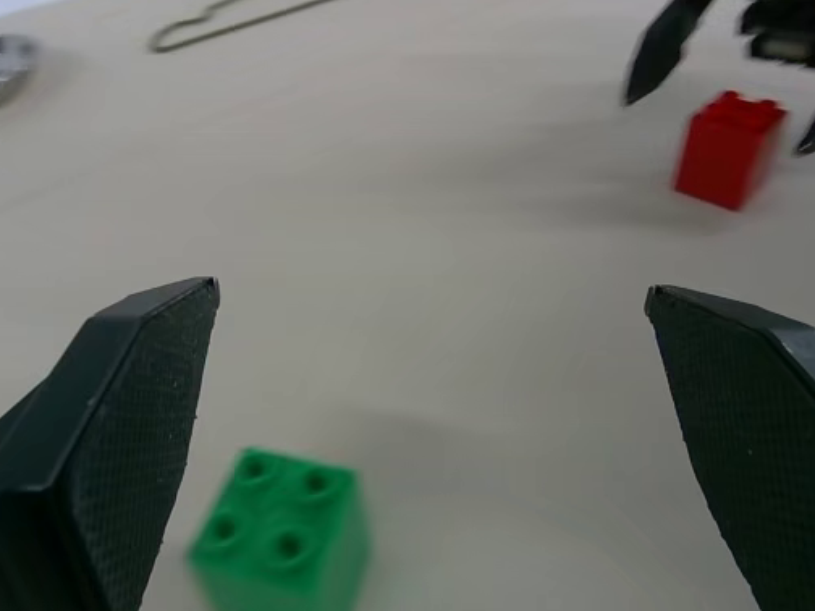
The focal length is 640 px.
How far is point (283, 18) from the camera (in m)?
0.579
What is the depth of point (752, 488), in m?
0.074
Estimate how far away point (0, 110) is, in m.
0.479
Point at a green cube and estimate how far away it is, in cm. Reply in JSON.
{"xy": [280, 552], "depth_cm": 14.1}
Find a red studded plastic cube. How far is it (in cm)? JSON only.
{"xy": [733, 136], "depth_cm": 26.6}
